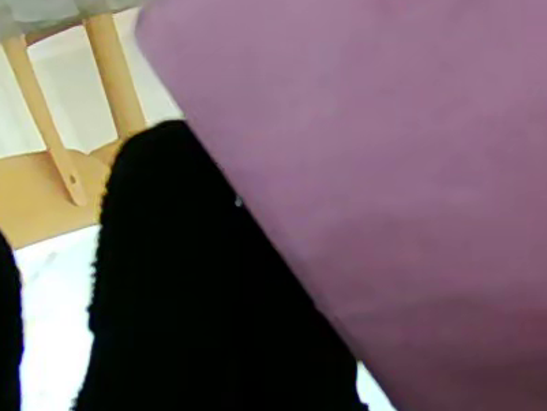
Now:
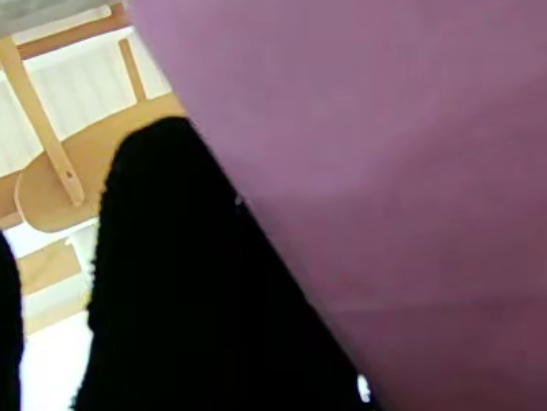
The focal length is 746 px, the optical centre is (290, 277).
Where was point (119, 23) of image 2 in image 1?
out of view
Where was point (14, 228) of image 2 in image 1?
out of view
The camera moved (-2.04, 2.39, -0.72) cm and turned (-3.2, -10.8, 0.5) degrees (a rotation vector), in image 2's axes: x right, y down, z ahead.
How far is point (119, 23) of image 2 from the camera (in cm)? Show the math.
Match in image 1: out of view, so can't triangulate
Depth ≈ 46.8 cm
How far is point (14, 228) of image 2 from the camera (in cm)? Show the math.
Match in image 1: out of view, so can't triangulate
Depth ≈ 43.9 cm
